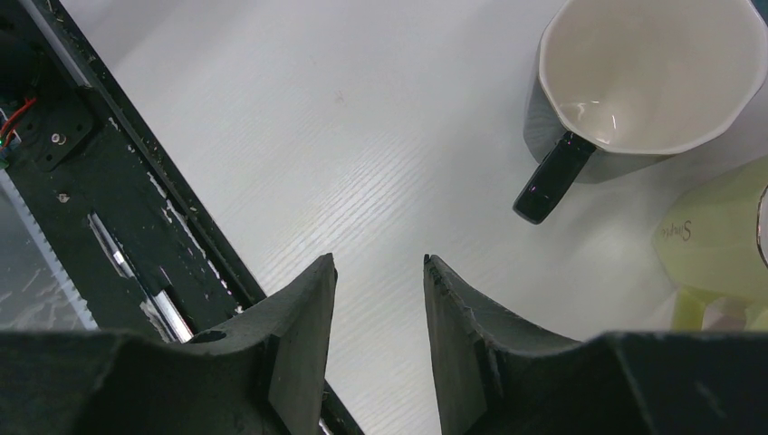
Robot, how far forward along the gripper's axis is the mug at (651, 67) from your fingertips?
Approximately 11.0 cm.
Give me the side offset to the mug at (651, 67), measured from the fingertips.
14.4 cm right, roughly.
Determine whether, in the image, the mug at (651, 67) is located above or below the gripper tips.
In the image, the mug at (651, 67) is above the gripper tips.
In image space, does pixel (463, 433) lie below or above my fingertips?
Pixel (463, 433) appears below the fingertips in the frame.
